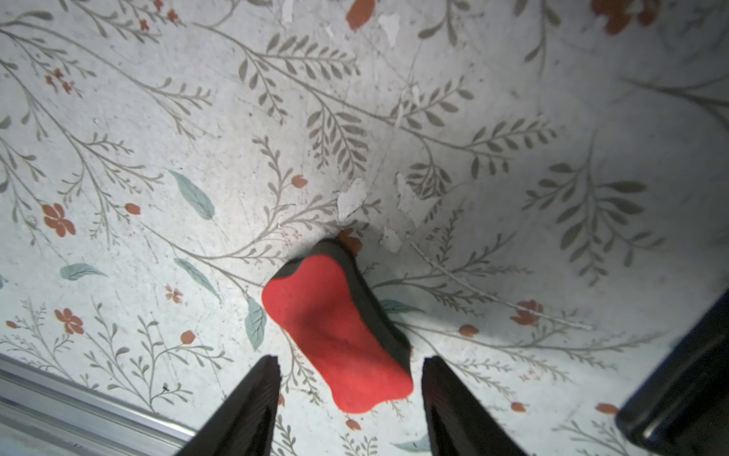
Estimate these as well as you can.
If the end effector travels 0.025m straight along where it's pointed, does it stop short of the red eraser at x=335, y=331? Return a boolean. -> False
Follow the gripper's pointing line: does it get within 0.02m of the red eraser at x=335, y=331? Return a boolean. -> True
